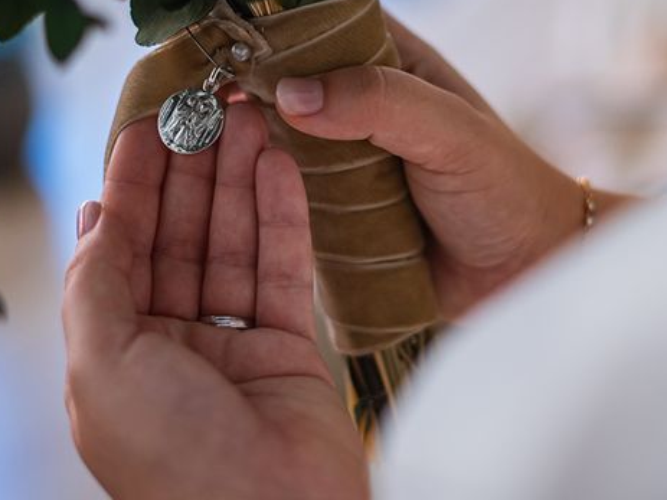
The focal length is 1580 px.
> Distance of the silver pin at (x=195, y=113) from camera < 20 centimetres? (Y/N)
N
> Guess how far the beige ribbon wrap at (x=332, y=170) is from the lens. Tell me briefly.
It's about 50.0 centimetres away.
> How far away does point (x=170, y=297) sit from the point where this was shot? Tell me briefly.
46.8 centimetres or so.
